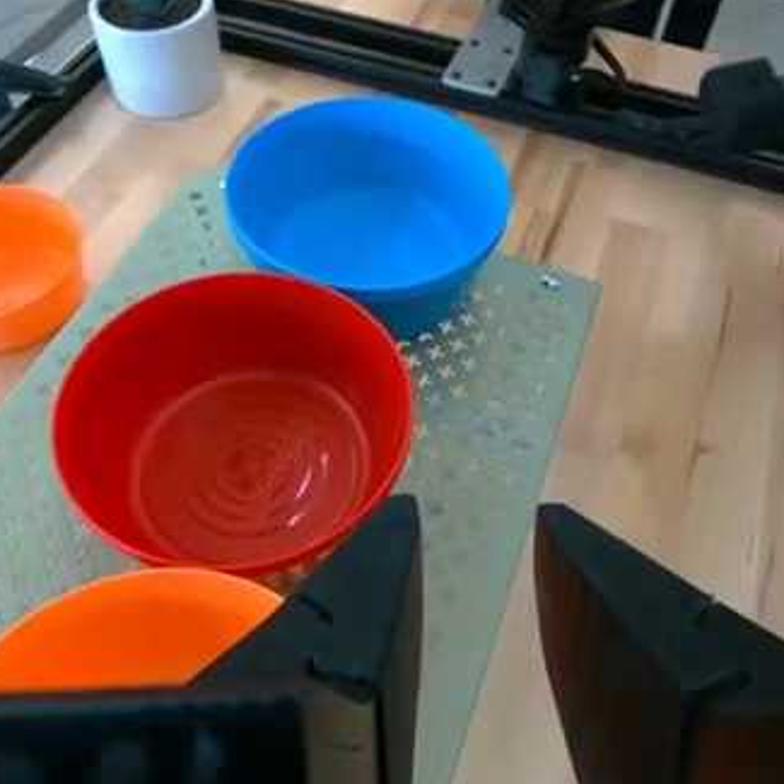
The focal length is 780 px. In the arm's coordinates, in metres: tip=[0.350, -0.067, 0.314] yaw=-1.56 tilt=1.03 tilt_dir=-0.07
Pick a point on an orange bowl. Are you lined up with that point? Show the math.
Orange bowl: at (121, 645)
Spot straight below the gripper: below the image
Error right in the image ≈ -0.080 m
Error up in the image ≈ 0.031 m
Image right, in the arm's axes = (cos(yaw), sin(yaw)) = (cos(-1.56), sin(-1.56)) = (0.011, -1.000)
Image up, in the arm's axes = (-sin(yaw), cos(yaw)) = (1.000, 0.011)
Move = error right · image right + error up · image up = -0.080 · (0.011, -1.000) + 0.031 · (1.000, 0.011) = (0.030, 0.080) m
New position = tip + move = (0.350, -0.067) + (0.030, 0.080) = (0.380, 0.013) m
Distance to move = √(0.030² + 0.080²) = 0.085 m
Lined up (within 0.02 m)? 0.085 ≥ 0.02, so no
